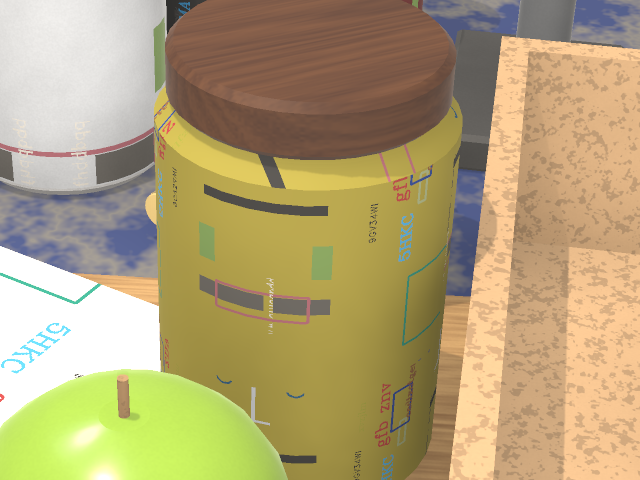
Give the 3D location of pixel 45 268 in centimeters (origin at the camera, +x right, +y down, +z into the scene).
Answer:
(-9.1, 0.9, 50.0)

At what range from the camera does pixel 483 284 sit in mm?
369

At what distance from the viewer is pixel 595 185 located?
504 mm

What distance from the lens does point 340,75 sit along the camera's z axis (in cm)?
34.9

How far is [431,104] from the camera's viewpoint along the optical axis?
13.86 inches

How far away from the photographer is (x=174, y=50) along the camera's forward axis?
14.09 inches

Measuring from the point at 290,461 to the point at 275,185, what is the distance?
3.24 inches

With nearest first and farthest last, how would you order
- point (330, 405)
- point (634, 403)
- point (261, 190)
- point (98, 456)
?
1. point (98, 456)
2. point (261, 190)
3. point (330, 405)
4. point (634, 403)

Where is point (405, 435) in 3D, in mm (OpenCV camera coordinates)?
(23, 52, 400)

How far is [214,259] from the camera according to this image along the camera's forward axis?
36.3 centimetres

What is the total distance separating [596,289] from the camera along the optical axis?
49.7 cm

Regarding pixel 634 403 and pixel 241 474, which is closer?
pixel 241 474

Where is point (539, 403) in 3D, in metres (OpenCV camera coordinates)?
(0.065, 0.048, 0.446)

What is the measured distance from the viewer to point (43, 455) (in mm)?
321

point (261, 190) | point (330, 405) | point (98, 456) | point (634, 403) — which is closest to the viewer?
point (98, 456)

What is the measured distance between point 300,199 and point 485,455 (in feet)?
0.241

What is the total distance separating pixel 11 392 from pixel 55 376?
0.047 feet

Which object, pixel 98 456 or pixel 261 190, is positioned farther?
pixel 261 190

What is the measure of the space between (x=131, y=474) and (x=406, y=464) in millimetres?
112

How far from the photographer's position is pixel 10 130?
525 millimetres

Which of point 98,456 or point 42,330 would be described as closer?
point 98,456

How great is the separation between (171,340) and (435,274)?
0.233ft

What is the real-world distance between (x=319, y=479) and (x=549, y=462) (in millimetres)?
72
